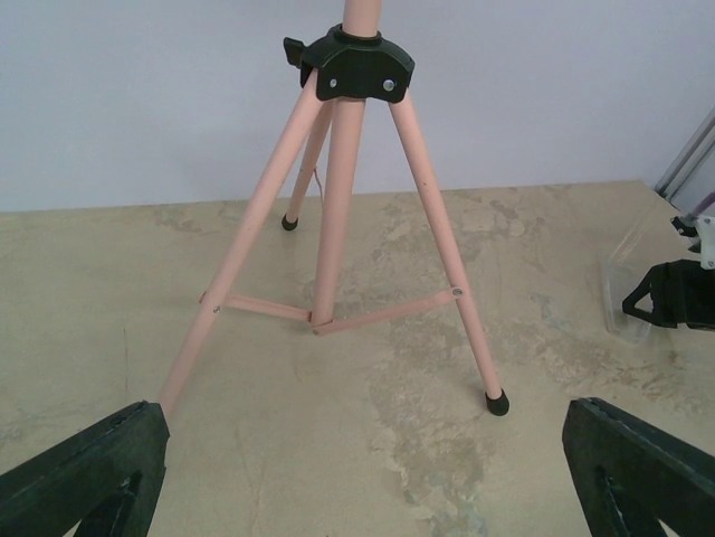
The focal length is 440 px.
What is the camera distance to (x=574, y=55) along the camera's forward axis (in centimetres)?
56.6

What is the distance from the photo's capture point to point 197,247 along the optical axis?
1.654 feet

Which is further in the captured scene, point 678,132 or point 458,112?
point 678,132

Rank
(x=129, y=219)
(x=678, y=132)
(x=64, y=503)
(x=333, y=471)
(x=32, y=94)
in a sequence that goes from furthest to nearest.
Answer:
(x=678, y=132), (x=129, y=219), (x=32, y=94), (x=333, y=471), (x=64, y=503)

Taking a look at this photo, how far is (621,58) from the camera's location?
59.0 cm

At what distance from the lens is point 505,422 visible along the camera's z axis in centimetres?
40.1

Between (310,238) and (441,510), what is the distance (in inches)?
12.97

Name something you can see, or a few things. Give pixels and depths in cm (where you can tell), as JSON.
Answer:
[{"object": "clear box", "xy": [616, 309]}, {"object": "tripod legs", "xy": [335, 224], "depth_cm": 31.5}]

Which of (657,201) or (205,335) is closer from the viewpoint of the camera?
(205,335)

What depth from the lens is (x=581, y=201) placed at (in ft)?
2.301

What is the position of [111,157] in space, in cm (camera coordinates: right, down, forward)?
(-28.1, -12.8, 49.1)

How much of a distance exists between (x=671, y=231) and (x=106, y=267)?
0.795 meters

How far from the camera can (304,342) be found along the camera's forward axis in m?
0.432

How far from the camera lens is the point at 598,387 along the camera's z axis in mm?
444

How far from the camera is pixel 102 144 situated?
47.8cm

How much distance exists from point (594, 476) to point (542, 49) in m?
0.592

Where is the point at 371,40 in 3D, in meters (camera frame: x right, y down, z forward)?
(0.006, -0.119, 0.225)

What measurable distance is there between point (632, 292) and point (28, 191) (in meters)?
0.706
